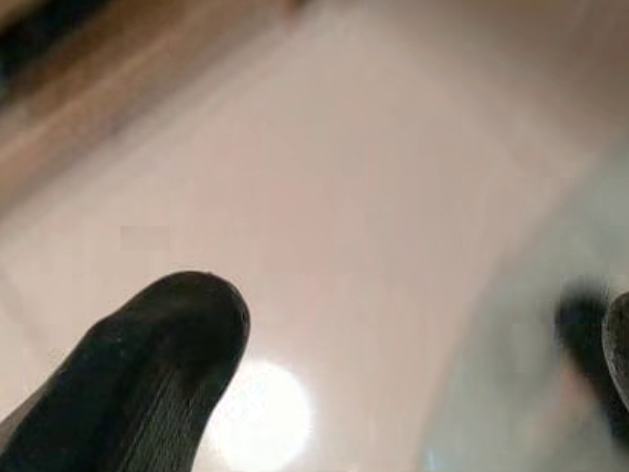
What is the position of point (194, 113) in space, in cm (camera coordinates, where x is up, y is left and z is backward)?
(16.8, 16.3, -87.7)

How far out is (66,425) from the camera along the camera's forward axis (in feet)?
0.204

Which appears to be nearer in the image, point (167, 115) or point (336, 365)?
point (336, 365)

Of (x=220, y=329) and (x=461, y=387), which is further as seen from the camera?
(x=461, y=387)

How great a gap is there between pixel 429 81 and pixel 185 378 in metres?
0.827

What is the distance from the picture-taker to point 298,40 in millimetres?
879

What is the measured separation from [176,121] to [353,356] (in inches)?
16.22

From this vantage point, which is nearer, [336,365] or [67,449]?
[67,449]

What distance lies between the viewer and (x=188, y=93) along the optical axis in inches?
34.87

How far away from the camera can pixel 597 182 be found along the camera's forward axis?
2.680ft

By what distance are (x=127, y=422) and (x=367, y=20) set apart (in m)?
0.874

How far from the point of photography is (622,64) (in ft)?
2.761

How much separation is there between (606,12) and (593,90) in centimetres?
11.8

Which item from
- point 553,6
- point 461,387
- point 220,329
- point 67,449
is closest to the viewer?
point 67,449

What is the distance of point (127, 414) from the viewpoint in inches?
2.58

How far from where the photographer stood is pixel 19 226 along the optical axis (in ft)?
2.765

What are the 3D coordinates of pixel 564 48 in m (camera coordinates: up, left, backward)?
(0.265, -0.351, -0.850)

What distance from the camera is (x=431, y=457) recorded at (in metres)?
0.662

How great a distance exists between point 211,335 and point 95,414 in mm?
26

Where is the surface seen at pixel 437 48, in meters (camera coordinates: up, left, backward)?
(0.262, -0.172, -0.859)

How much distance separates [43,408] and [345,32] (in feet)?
2.838

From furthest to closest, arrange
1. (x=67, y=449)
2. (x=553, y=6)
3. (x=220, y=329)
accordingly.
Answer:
1. (x=553, y=6)
2. (x=220, y=329)
3. (x=67, y=449)

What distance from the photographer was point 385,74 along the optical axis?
0.859m
